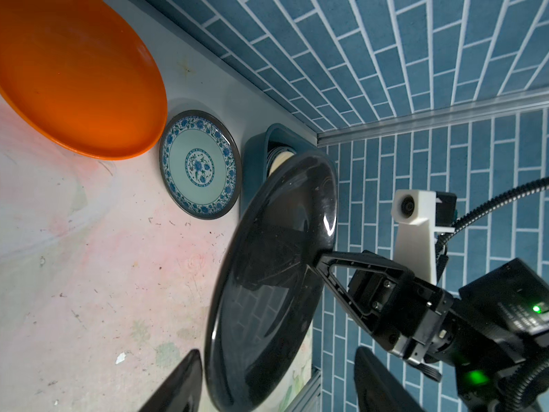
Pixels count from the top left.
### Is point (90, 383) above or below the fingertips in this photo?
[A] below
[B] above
[A] below

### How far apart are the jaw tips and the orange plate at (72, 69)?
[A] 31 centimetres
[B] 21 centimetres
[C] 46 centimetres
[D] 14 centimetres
[A] 31 centimetres

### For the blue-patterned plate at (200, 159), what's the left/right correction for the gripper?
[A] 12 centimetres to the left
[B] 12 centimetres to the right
[A] 12 centimetres to the left

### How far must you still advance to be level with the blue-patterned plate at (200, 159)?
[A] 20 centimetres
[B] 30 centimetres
[B] 30 centimetres

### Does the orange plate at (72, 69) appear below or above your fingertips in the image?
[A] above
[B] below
[A] above

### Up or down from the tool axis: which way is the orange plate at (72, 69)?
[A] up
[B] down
[A] up

